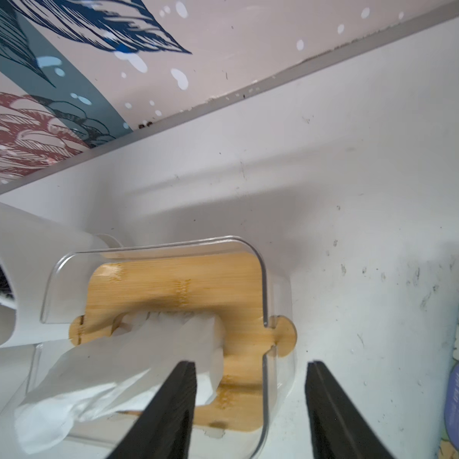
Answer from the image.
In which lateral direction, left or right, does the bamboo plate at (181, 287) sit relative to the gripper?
Left.

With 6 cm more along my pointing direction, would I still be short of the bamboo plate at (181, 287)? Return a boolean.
True

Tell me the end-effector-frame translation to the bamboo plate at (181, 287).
Left by 5.3 cm, then down by 4.1 cm, then forward by 9.8 cm.

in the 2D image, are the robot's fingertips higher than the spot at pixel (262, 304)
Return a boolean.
False.

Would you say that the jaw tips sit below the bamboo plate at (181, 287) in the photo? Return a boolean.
True.

